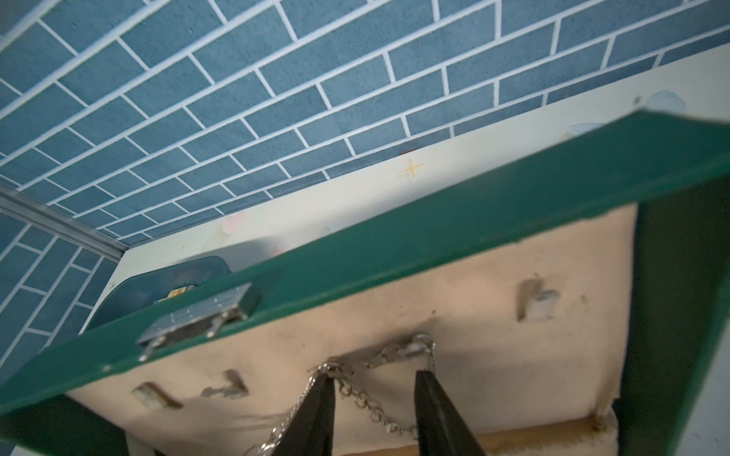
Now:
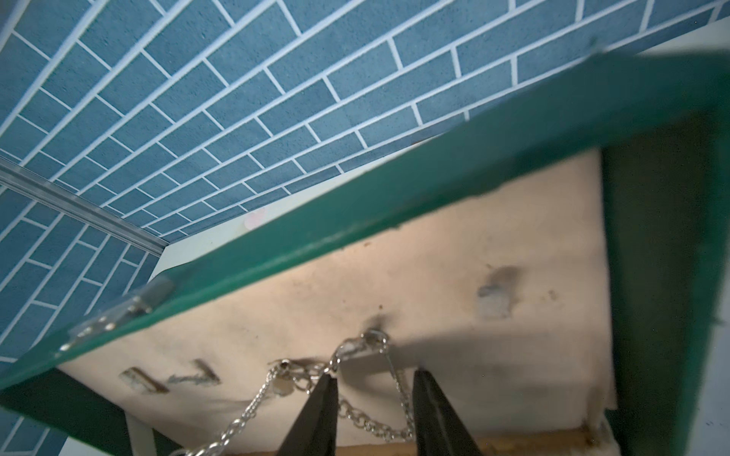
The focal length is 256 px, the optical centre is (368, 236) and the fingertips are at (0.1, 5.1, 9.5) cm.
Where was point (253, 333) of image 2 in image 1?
[300, 340]
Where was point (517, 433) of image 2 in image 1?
[529, 424]
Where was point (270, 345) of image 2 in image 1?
[314, 352]
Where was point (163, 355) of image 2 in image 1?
[190, 367]
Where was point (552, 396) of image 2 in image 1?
[565, 390]
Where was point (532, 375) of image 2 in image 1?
[551, 372]
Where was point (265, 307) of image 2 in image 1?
[321, 314]
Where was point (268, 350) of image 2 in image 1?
[311, 357]
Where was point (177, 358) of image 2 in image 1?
[205, 370]
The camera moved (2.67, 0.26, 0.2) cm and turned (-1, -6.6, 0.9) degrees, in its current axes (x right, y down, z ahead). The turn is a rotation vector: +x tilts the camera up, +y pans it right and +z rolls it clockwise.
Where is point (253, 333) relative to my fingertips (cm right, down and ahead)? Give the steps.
Same point in image 1: (300, 340)
Lens distortion: small
Corrected for the turn = (300, 340) rotated by (1, 6.6, -0.9) degrees = (333, 333)
Disparity in x = 333 - 253 = 80 px
Pixels from centre = 333 - 368 = -35 px
Depth = (focal length * move right - pixels from centre * move ahead) / disparity = (256 * 2.67 - (-35) * 0.2) / 80 = (683.52 - (-7)) / 80 = 690.52 / 80 = 8.6 cm
Right of the camera ≈ -3.9 cm
Down from the camera ≈ 3.1 cm
Offset = (right, down, depth) - fingertips = (-3.9, 3.1, 8.6) - (0.1, 5.1, 9.5) = (-4.0, -2.0, -0.9) cm
Between the fingers? no
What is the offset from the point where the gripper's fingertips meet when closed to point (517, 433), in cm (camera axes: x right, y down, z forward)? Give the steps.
Same point in image 1: (529, 424)
Lens distortion: small
Corrected for the turn = (529, 424) rotated by (1, 6.6, -0.9) degrees = (574, 430)
Disparity in x = 574 - 517 = 57 px
Pixels from centre = 574 - 368 = 206 px
Depth = (focal length * move right - pixels from centre * move ahead) / disparity = (256 * 2.67 - 206 * 0.2) / 57 = (683.52 - 41.2) / 57 = 642.32 / 57 = 11.3 cm
Right of the camera ≈ 6.6 cm
Down from the camera ≈ 8.1 cm
Offset = (right, down, depth) - fingertips = (6.6, 8.1, 11.3) - (0.1, 5.1, 9.5) = (6.5, 3.0, 1.8) cm
Between the fingers? no
